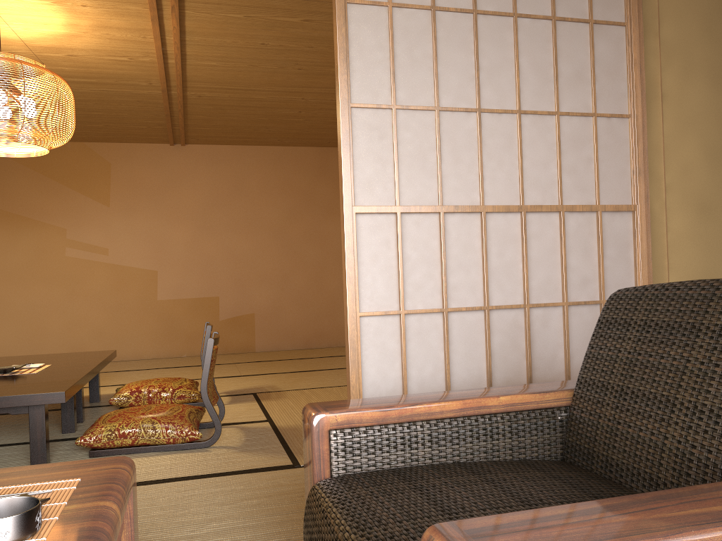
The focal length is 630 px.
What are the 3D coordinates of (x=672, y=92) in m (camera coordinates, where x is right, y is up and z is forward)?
(1.04, 0.64, 2.10)

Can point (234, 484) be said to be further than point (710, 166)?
Yes

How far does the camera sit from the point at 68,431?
3.54 m

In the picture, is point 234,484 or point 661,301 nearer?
point 661,301

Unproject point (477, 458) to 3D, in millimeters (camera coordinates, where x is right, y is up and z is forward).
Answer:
(258, -388, 1384)

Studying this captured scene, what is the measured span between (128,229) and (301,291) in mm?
2126

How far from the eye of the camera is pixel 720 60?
215 centimetres

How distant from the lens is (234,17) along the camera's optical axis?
13.0 feet

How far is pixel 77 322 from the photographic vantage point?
7.03 m

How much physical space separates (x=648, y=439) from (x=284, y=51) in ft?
13.4

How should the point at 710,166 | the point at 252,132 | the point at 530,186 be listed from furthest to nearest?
1. the point at 252,132
2. the point at 530,186
3. the point at 710,166

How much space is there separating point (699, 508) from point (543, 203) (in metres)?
2.77

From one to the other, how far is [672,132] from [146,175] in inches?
247

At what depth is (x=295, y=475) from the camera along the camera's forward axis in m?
2.61

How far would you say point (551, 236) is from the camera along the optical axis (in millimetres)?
3110

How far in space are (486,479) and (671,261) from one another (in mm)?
1275

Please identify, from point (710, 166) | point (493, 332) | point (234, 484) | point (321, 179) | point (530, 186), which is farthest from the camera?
point (321, 179)

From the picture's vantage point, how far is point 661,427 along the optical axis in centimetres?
113

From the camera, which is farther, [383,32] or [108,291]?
[108,291]

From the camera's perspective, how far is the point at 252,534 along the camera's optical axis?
6.56 feet

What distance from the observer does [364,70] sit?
281 centimetres

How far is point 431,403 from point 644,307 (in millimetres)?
490

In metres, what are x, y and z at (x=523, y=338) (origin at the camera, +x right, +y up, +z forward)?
(0.69, -0.23, 2.64)
